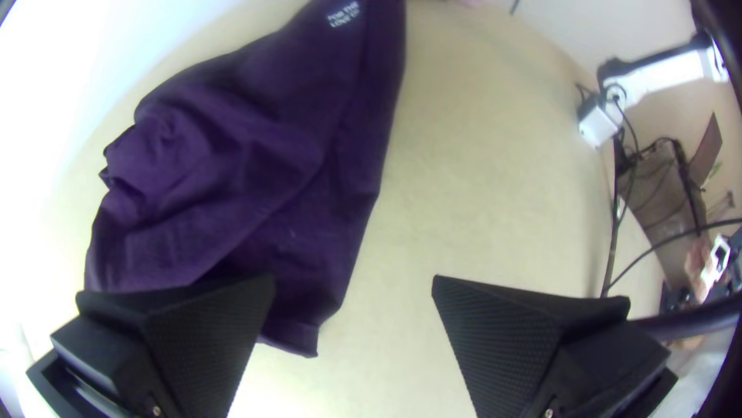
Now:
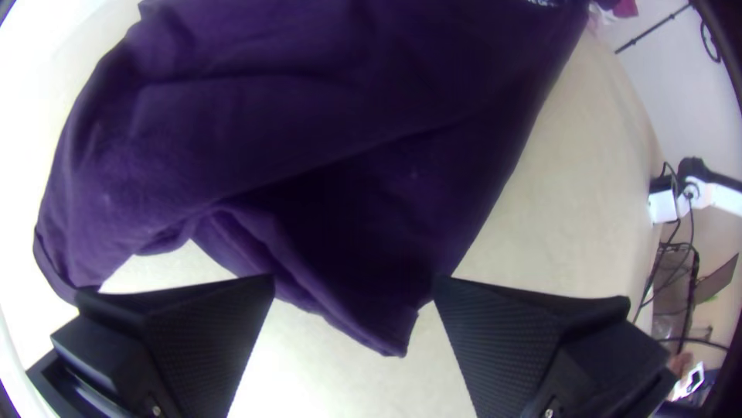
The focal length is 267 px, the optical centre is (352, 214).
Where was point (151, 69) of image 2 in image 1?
[126, 220]
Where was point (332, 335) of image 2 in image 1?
[281, 353]
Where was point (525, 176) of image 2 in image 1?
[398, 192]
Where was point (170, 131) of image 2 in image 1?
[151, 257]
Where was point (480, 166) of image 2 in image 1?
[341, 208]
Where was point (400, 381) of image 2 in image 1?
[342, 376]
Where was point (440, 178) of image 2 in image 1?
[309, 230]
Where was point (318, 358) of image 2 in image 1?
[278, 371]
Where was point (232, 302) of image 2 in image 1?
on the gripper
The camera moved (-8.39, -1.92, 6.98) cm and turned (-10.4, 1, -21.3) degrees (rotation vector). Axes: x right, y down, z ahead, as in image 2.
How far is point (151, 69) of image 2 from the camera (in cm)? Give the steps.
Match in image 1: (126, 220)
Lens distortion: too large to triangulate
Depth ≈ 11.5 cm
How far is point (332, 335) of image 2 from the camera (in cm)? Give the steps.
Match in image 1: (281, 353)
Lens distortion: too large to triangulate
Depth ≈ 14.1 cm
